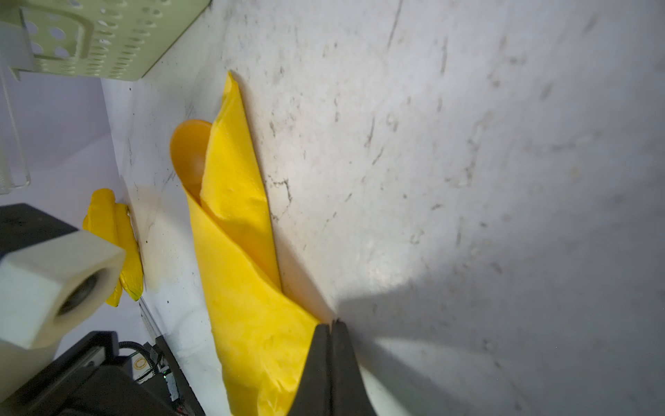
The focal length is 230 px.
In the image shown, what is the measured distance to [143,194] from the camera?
13.24 inches

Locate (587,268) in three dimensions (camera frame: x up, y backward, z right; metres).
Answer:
(-0.013, -0.047, 0.052)

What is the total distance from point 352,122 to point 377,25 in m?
0.026

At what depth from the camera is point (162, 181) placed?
254 mm

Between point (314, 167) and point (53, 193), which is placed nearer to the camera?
point (314, 167)

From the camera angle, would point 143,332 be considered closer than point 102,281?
No

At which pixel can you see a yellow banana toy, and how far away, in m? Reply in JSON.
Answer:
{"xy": [104, 216], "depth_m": 0.401}

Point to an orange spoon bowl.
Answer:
(191, 151)

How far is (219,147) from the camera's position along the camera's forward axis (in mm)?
112

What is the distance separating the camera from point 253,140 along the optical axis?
0.118 metres

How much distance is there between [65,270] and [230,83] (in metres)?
0.096

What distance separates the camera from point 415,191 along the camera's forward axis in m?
0.068

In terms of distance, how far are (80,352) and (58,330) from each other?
7.0 cm

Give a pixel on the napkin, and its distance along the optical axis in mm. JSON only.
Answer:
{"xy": [244, 288], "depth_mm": 117}

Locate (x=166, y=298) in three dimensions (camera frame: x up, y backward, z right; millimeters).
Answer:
(-131, -335, -232)

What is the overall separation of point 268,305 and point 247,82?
102mm

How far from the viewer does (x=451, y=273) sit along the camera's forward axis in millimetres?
65

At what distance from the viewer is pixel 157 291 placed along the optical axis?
1.249 feet

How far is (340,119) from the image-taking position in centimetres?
8.1

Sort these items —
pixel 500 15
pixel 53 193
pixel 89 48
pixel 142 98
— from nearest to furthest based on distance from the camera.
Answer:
pixel 500 15 < pixel 89 48 < pixel 142 98 < pixel 53 193
